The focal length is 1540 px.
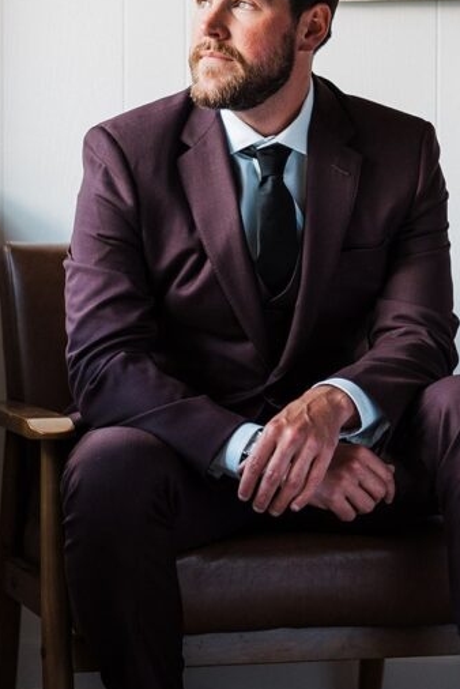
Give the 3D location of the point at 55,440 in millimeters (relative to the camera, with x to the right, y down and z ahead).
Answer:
(-254, 139, 2245)

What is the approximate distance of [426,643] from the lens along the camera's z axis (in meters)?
2.20

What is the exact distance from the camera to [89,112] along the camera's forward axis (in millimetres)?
2940

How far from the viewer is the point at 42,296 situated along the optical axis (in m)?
2.62

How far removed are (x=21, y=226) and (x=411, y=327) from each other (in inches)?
36.6

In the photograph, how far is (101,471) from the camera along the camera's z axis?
2.13 metres

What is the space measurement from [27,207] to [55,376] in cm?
50

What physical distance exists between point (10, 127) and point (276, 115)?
701 mm

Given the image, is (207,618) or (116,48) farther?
(116,48)

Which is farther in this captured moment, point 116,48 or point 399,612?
point 116,48

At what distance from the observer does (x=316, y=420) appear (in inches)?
85.5

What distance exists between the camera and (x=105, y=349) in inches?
91.6

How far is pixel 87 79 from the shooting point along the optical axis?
2937mm

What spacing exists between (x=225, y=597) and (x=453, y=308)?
0.86 m

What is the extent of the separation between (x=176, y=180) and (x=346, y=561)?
67 cm

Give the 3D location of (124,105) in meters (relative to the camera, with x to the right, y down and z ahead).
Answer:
(-0.20, -0.46, 2.93)

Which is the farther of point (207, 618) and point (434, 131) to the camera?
point (434, 131)

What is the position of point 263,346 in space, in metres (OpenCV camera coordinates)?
(0.05, 0.00, 2.38)

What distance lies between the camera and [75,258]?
7.96ft

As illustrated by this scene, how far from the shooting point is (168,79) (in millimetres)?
2912

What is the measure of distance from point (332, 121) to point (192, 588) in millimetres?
810
